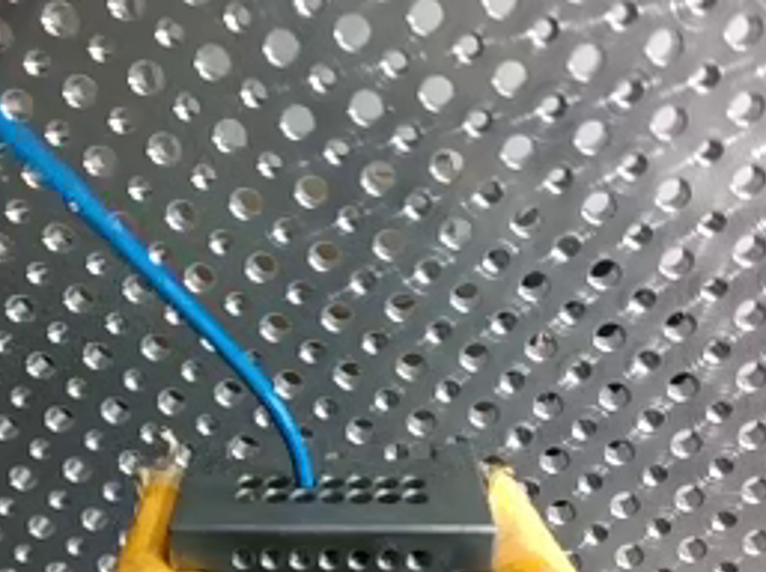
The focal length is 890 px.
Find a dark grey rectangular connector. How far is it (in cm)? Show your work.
Pixel: (377, 534)
Opposite edges: (170, 532), (489, 517)
Apparent size = sqrt((489 - 170)**2 + (532 - 517)**2) = 319 px
Actual size ~ 4.1 cm
Distance from the camera = focal length * actual size / apparent size = 890 * 4.1 / 319 = 11.4 cm
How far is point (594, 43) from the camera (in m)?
0.241
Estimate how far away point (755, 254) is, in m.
0.260
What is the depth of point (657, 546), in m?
0.300
